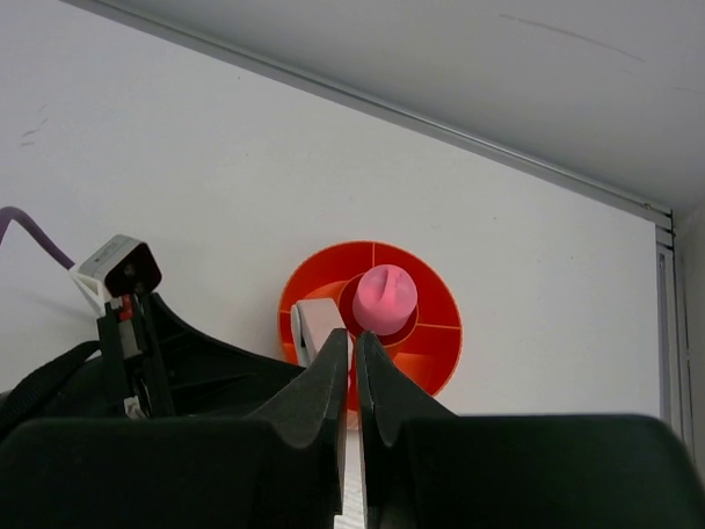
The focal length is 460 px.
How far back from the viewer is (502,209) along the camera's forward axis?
56.8 centimetres

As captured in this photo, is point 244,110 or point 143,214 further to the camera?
point 244,110

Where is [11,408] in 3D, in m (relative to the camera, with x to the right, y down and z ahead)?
(-0.174, 0.074, 0.231)

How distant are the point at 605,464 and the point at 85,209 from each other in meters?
0.54

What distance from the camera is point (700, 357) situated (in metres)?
0.53

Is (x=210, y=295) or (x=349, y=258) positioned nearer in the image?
(x=349, y=258)

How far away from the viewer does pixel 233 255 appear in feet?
1.56

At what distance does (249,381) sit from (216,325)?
19.2 cm

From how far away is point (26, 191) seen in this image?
1.564ft

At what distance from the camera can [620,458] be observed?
0.03 m

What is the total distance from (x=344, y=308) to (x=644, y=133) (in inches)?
19.70

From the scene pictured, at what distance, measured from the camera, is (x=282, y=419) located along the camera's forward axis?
78 mm

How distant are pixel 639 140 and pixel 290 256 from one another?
0.48 m

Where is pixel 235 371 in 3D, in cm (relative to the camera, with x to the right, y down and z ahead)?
(-6.7, 6.2, 26.2)

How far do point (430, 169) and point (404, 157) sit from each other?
0.125ft

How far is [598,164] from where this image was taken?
2.102 feet

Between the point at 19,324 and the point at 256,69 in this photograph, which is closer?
the point at 19,324

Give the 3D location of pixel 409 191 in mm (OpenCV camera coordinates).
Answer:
(70, -88, 558)

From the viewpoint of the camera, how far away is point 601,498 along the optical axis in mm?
30

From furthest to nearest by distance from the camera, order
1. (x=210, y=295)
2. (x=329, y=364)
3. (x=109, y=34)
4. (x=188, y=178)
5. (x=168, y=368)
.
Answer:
1. (x=109, y=34)
2. (x=188, y=178)
3. (x=210, y=295)
4. (x=168, y=368)
5. (x=329, y=364)

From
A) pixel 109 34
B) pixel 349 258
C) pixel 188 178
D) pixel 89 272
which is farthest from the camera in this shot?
pixel 109 34

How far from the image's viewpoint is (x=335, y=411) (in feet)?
0.27

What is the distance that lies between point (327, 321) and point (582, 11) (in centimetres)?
47.6
